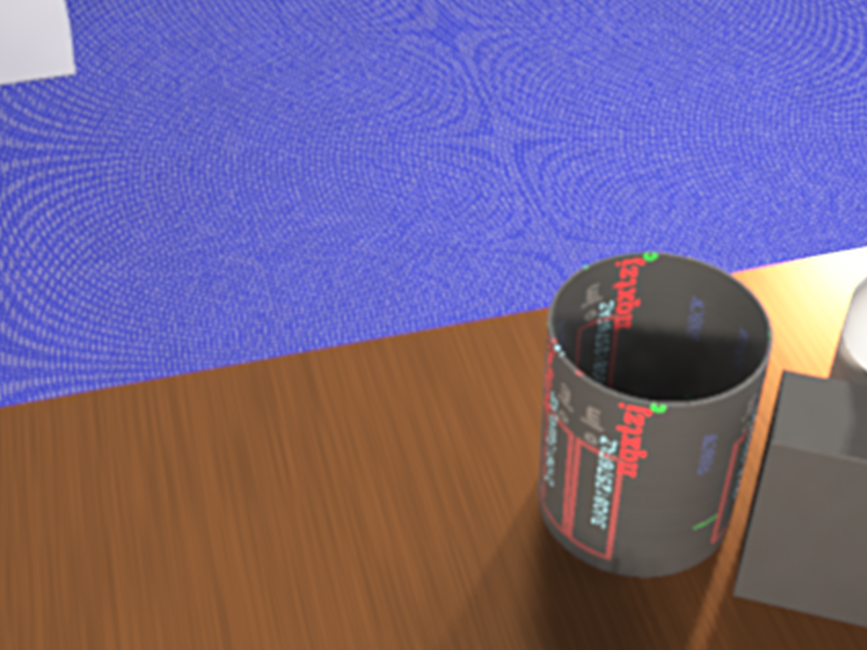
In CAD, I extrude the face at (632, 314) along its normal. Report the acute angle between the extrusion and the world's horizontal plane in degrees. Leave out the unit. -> 0
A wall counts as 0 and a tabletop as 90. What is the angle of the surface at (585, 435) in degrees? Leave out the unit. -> 0
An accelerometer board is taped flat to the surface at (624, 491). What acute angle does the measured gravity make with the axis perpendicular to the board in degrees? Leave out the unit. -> 89
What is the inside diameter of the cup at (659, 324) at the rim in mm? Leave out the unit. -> 71
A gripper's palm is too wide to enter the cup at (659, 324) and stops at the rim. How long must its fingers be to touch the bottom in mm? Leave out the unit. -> 81
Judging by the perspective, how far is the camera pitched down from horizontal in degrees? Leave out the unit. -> 44
